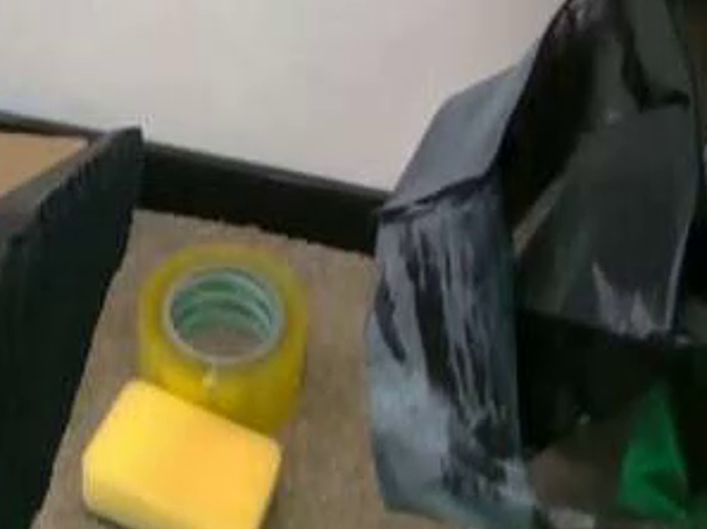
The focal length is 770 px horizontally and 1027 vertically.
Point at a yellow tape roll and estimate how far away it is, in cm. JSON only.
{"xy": [222, 308], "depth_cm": 59.3}
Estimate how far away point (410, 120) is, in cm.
64.8
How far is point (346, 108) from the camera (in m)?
0.649
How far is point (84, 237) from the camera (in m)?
0.105
